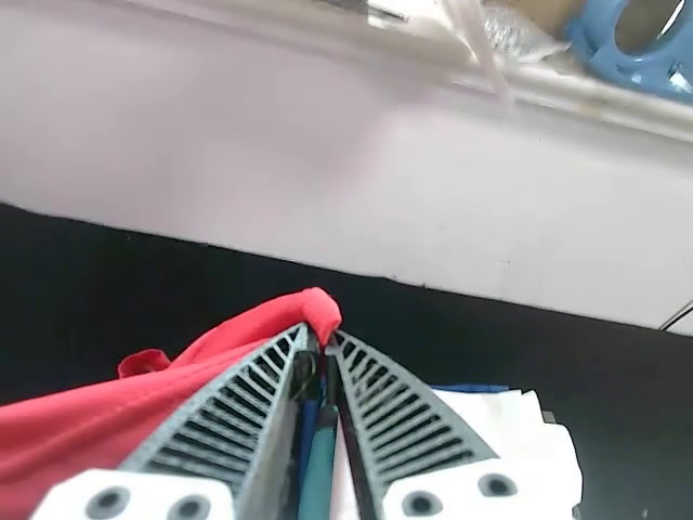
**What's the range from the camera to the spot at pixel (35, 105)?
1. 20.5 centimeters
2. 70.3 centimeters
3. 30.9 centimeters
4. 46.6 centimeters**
4

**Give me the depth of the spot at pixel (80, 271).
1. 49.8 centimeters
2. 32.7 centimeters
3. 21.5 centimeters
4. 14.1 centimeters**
1

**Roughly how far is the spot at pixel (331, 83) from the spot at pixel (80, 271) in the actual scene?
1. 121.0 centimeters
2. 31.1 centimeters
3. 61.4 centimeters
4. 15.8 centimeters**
2

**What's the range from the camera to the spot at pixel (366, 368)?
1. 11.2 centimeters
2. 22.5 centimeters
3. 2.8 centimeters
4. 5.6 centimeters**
1

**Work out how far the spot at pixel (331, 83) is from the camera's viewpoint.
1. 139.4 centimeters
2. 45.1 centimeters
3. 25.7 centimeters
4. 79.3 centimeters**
2

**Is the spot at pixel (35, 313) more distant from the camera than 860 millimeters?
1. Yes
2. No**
2

